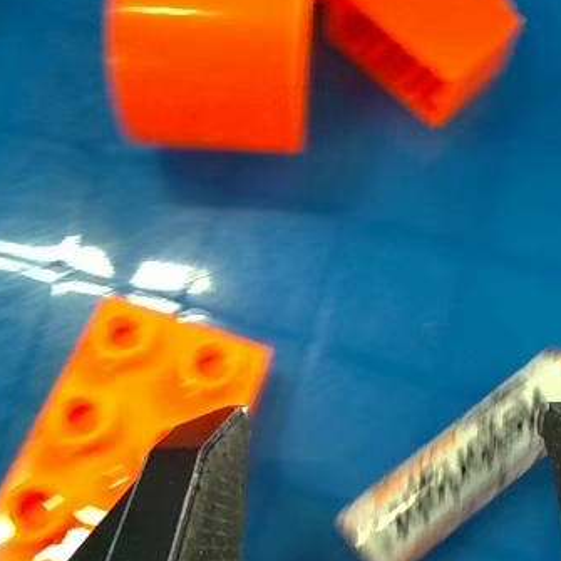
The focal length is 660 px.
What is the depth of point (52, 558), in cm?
10.0
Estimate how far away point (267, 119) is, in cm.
11.7
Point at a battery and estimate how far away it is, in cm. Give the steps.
Position in the image: (406, 514)
Endpoints: (446, 429), (498, 492)
Size in the image = √((498 - 446)² + (492 - 429)²) = 82 px
Physical size ≈ 1.4 cm
Depth = focal length × physical size / size in the image = 660 × 1.4 / 82 = 11.3 cm
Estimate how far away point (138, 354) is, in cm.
11.0
